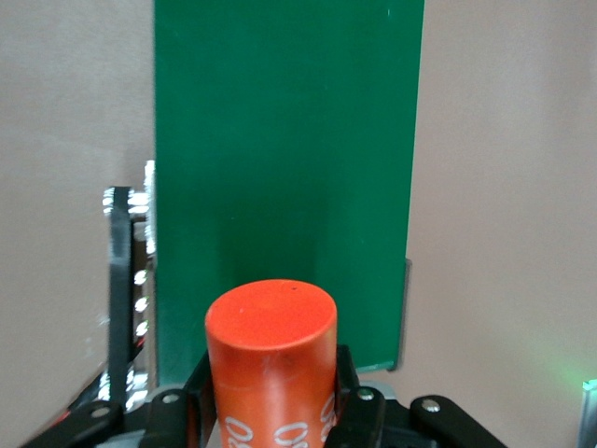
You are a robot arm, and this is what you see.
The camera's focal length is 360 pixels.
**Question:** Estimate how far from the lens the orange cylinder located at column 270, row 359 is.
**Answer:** 4.3in

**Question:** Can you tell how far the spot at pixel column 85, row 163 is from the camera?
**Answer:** 9.1in

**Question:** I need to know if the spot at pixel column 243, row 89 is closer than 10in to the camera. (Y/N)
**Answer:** Y

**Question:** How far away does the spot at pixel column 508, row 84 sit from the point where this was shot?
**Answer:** 13.1in

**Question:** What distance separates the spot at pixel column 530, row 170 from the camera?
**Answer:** 13.9in

